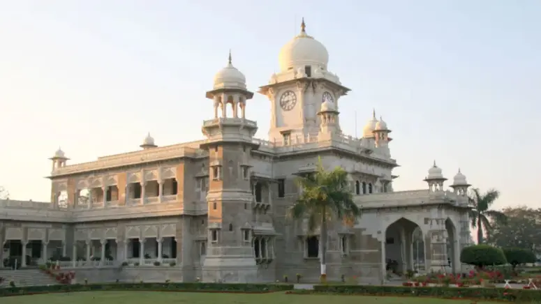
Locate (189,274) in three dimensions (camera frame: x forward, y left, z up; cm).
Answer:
(4506, 589, -891)

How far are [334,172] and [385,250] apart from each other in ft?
45.7

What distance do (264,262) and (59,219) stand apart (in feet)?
62.4

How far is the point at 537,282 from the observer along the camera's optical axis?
33.6 m

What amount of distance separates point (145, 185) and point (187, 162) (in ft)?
16.1

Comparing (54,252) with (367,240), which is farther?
(54,252)

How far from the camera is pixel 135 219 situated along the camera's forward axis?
161ft

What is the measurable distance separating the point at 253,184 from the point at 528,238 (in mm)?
45109

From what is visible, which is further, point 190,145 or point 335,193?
point 190,145

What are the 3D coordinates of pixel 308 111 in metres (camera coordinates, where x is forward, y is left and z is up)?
(53.28, -3.30, 3.51)

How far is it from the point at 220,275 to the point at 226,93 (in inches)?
493

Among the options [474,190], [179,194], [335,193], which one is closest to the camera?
[335,193]

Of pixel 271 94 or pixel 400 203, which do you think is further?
pixel 271 94

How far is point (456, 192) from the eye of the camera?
48219 mm

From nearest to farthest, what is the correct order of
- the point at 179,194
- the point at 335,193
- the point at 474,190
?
the point at 335,193 < the point at 179,194 < the point at 474,190

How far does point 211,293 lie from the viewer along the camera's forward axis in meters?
33.9

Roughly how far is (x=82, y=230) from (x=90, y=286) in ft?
51.5

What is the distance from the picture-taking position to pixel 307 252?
46375 mm

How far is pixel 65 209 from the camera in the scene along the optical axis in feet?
178

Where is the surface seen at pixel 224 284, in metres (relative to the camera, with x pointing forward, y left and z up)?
(35.44, 2.63, -7.60)

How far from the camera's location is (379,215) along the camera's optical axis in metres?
44.9

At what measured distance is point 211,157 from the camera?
43156 mm

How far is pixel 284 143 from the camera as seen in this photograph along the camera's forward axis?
167 ft
